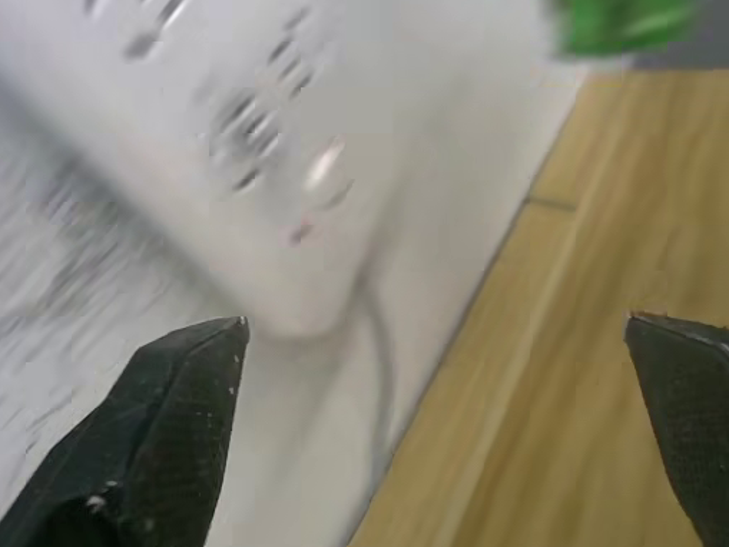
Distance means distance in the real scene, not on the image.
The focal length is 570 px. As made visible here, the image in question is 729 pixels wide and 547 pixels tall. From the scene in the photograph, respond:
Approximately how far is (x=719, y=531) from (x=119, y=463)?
7.6cm

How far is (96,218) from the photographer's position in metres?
0.158

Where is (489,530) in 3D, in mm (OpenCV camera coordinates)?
(72, 149, 323)

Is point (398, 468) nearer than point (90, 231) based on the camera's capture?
No

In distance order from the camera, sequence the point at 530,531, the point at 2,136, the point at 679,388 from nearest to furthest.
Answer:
the point at 679,388 < the point at 2,136 < the point at 530,531

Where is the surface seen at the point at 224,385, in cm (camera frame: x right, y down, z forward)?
(-2.1, 1.7, 8.7)

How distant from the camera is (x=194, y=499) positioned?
0.245ft

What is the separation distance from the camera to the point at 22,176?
0.466ft

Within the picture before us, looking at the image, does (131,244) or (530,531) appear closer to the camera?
(131,244)

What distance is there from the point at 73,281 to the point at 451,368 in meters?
0.283

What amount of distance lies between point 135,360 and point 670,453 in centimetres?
8.2

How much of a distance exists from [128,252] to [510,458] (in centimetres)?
26.8

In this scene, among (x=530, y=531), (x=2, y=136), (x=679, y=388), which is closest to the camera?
(x=679, y=388)

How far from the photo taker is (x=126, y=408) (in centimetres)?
6.9

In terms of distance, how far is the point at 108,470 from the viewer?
61 millimetres

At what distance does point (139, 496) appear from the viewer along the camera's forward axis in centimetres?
6.3

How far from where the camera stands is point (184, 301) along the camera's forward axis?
184 millimetres

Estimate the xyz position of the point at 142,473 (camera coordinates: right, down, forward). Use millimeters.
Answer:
(-25, 22, 64)

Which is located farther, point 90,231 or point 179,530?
point 90,231

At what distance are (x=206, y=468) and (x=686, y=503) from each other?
0.070 meters

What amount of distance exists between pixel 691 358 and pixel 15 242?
152mm

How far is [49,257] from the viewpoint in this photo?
0.504ft

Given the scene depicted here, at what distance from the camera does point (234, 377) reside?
0.093 m
